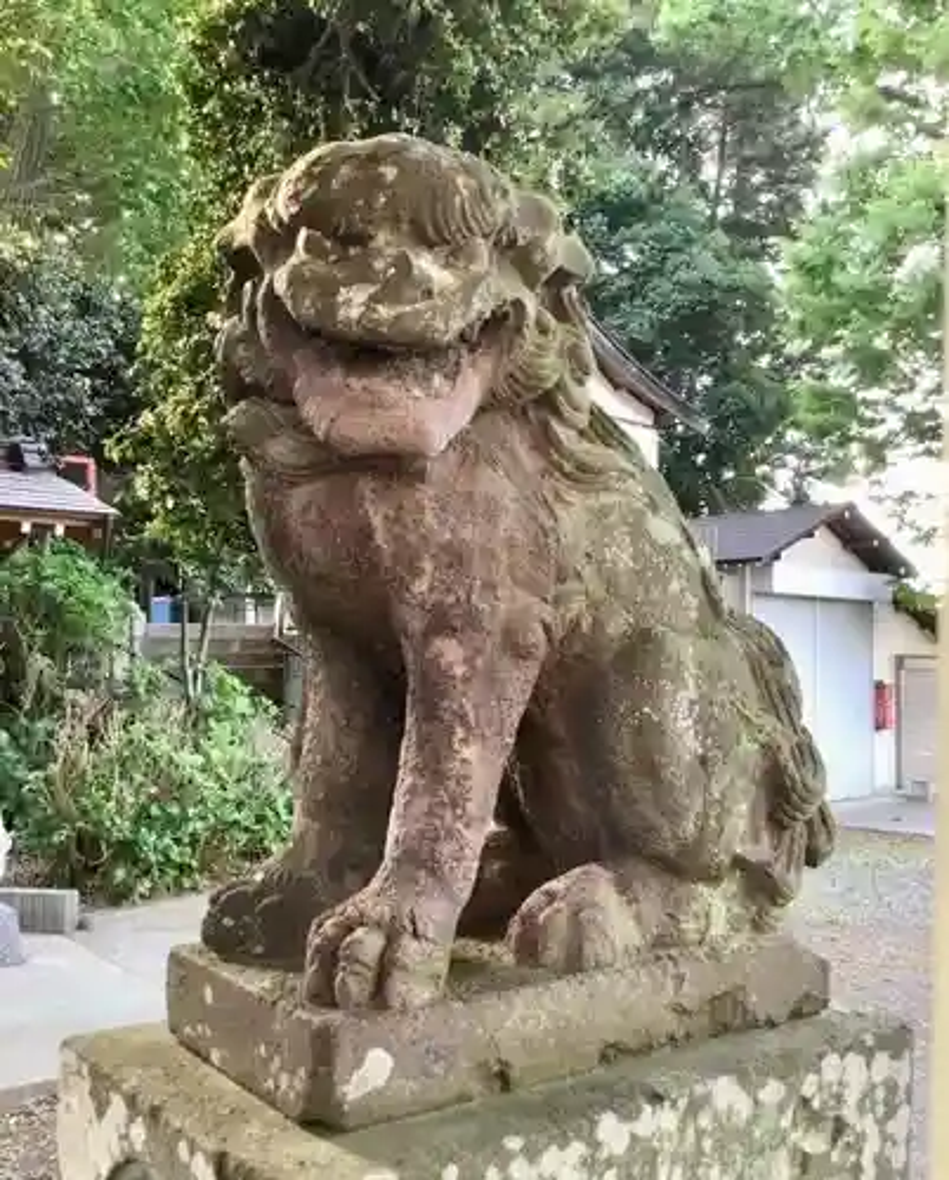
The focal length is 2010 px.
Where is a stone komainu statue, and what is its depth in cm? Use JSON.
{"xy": [487, 602], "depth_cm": 198.2}
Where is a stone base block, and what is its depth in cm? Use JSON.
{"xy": [470, 1027], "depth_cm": 190.9}
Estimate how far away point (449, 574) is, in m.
1.96
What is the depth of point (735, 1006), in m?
2.12
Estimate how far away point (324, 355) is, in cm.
189.3
